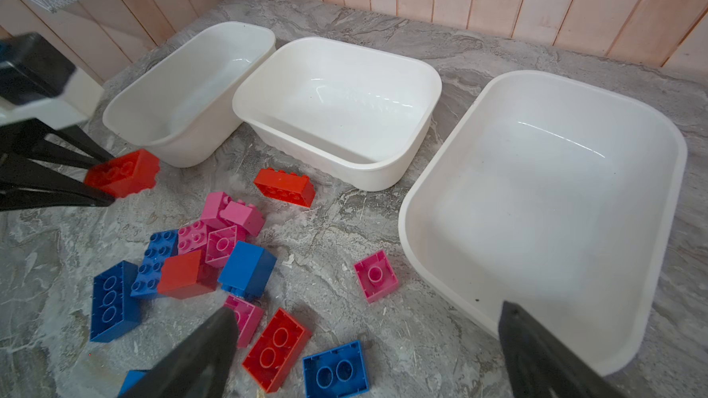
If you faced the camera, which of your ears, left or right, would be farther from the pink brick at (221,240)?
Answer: left
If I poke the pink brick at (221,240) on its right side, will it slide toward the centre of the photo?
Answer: no
